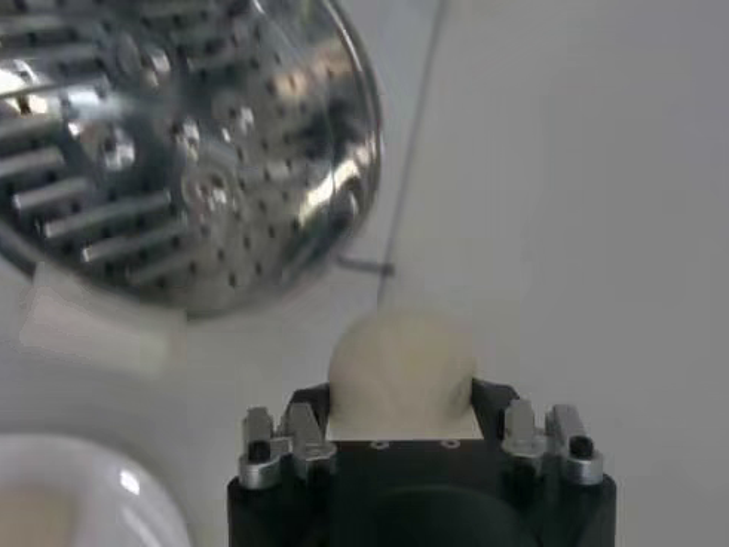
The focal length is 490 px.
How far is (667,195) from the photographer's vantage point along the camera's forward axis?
1.250ft

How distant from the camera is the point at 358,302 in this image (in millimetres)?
635

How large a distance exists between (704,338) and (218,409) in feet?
1.461

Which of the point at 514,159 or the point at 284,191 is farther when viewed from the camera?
the point at 514,159

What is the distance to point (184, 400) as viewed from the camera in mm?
501

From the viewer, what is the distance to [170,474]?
1.574 feet

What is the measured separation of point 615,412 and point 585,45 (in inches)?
14.41

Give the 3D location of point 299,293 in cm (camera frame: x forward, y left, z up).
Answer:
(58.9, 7.8, -2.4)

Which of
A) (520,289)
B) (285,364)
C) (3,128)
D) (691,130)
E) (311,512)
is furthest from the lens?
(285,364)

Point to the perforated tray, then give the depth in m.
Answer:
(146,150), 0.372 m

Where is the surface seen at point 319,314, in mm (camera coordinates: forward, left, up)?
(601, 54, -50)

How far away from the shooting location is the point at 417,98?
725 mm

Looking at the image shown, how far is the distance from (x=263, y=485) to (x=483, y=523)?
0.065 metres

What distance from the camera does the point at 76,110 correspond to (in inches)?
13.76

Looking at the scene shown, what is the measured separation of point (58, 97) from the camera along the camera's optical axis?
345 millimetres

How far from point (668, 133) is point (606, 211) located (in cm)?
7.8

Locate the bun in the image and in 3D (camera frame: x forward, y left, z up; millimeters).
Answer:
(403, 369), at (230, -18, -45)

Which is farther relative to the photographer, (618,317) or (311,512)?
(618,317)

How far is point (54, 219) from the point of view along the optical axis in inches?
13.03
